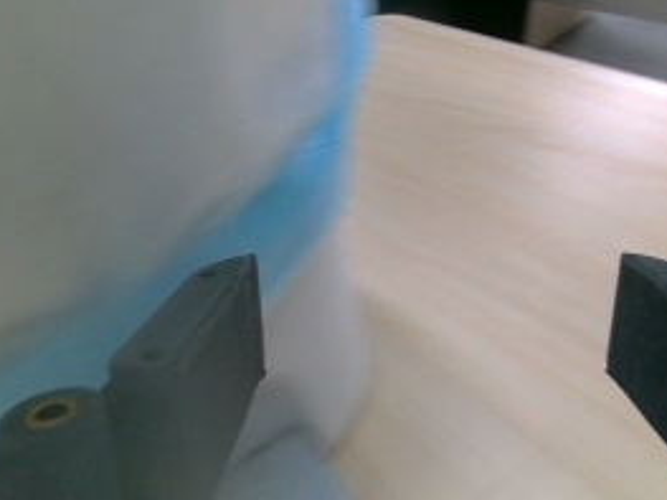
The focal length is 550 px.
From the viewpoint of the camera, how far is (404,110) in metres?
0.395

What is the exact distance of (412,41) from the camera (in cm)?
47.9

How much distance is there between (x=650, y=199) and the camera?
28.0 cm

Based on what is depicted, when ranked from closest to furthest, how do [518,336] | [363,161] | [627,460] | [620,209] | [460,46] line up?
[627,460] → [518,336] → [620,209] → [363,161] → [460,46]

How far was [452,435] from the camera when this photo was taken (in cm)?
20.6

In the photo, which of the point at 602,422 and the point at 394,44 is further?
the point at 394,44

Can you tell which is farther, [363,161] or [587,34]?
[587,34]

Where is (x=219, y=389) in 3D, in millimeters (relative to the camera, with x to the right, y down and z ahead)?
(-16, 20, 82)

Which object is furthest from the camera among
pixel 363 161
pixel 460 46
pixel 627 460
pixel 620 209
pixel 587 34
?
pixel 587 34

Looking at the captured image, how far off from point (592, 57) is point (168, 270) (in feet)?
6.346

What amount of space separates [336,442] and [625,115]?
0.915ft

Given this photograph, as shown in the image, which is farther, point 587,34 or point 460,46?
point 587,34

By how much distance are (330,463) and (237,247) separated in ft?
0.369

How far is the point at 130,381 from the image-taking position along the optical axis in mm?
69

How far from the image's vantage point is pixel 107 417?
2.56 inches

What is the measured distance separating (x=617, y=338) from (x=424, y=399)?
0.129 metres

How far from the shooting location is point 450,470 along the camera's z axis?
7.73 inches

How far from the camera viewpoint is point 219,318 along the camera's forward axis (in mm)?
82

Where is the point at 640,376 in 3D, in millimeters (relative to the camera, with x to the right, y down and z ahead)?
(52, 22, 89)

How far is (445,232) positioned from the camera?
291 millimetres

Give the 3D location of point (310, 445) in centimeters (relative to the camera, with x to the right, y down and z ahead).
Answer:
(-0.8, 7.5, 21.2)

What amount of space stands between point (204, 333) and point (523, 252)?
22.3 centimetres

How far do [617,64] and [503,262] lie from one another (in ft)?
5.611
